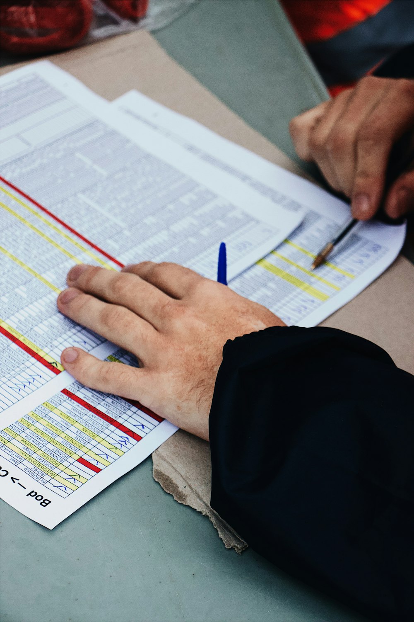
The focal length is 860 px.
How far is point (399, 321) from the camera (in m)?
0.677
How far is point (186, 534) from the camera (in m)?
0.534
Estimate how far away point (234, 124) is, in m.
0.832
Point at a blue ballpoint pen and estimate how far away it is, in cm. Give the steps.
Position in the image: (222, 265)
Opposite edges: (222, 242), (222, 284)
Size in pixels = 284 - 242 = 42 px
Actual size ~ 3.2 cm
Depth = focal length * actual size / size in pixels = 860 * 3.2 / 42 = 65.5 cm
